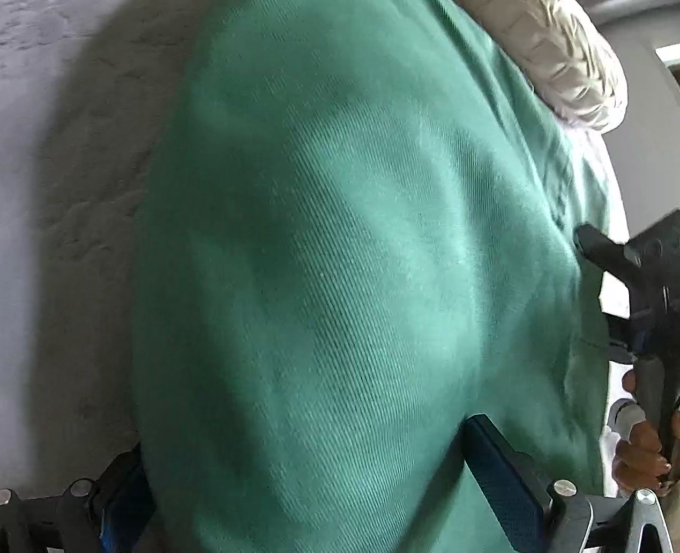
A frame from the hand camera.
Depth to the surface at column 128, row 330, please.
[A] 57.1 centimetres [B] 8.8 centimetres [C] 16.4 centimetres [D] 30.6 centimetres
B
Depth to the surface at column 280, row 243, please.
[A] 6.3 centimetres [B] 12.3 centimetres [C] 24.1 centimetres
A
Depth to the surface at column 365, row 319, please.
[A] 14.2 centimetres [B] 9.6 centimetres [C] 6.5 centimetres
C
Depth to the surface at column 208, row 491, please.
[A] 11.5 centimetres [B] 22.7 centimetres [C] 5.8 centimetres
C
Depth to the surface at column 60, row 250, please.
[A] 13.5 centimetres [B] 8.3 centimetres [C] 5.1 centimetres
B
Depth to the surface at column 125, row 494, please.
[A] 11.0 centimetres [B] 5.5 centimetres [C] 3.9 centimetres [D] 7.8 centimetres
B
